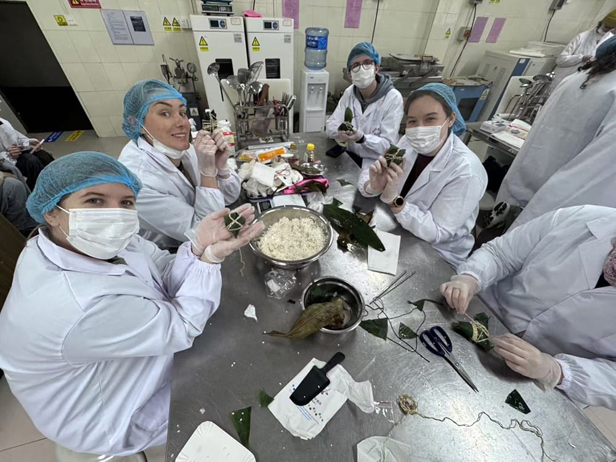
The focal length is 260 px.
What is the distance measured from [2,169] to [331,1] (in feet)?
15.2

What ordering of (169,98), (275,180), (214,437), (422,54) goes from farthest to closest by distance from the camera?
(422,54), (275,180), (169,98), (214,437)

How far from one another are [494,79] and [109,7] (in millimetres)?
6308

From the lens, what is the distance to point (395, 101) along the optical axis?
260cm

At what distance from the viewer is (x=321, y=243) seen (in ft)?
4.60

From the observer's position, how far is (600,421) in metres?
1.82

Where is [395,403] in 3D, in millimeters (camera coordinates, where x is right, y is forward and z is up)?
(294, 878, -576)

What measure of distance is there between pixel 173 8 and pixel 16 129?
10.2ft

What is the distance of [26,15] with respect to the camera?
193 inches

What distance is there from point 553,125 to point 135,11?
5.04 metres

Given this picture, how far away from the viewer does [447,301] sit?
1156 mm

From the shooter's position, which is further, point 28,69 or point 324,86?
point 28,69

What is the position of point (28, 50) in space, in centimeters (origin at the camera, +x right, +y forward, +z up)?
(-557, 522, 360)

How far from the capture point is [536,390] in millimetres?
924

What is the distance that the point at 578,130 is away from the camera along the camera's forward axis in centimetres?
203

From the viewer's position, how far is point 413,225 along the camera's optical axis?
59.6 inches

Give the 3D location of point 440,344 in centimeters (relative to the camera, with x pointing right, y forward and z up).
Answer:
(52, 103, -44)

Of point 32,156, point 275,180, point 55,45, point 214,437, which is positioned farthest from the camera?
point 55,45

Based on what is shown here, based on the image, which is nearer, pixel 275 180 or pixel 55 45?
pixel 275 180

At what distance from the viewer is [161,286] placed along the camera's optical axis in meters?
1.19

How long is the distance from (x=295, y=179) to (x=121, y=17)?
3925mm

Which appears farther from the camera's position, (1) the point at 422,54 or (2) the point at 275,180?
(1) the point at 422,54

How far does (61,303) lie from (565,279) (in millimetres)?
1867
